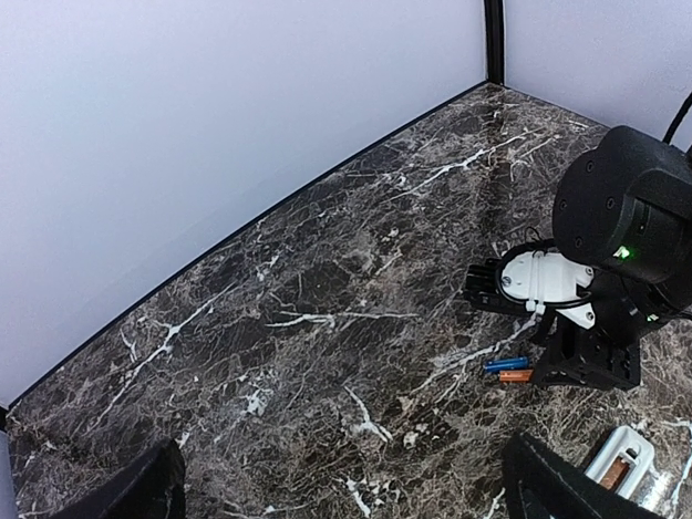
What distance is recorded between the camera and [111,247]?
45.7 centimetres

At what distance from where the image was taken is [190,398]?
37.9 centimetres

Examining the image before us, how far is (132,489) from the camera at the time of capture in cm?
6.3

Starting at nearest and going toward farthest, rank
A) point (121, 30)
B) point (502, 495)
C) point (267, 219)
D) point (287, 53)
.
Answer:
point (502, 495)
point (121, 30)
point (287, 53)
point (267, 219)

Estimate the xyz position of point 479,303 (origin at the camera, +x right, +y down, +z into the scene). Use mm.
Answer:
(95, 31, 256)

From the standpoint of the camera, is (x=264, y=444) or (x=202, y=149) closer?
(x=264, y=444)

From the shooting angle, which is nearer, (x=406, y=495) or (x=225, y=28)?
(x=406, y=495)

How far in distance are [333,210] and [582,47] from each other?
0.584 metres

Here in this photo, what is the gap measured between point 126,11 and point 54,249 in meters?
0.317

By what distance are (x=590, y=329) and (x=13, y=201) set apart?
1.973 feet

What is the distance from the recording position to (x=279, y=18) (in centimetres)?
44.0

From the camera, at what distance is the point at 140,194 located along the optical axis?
17.77 inches

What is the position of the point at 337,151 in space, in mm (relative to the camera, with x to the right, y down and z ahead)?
(-14, -182, 620)

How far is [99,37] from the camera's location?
317 millimetres

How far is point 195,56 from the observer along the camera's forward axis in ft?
1.327

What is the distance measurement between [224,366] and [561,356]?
1.108 feet

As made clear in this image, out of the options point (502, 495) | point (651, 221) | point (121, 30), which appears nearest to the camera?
point (651, 221)

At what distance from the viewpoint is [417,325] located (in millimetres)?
386

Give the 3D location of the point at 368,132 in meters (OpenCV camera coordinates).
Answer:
(0.039, -0.222, 0.639)

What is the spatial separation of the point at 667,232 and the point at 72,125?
541mm

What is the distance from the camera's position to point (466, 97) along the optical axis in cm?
67.9

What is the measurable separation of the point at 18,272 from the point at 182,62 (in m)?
0.357

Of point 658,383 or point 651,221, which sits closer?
point 651,221
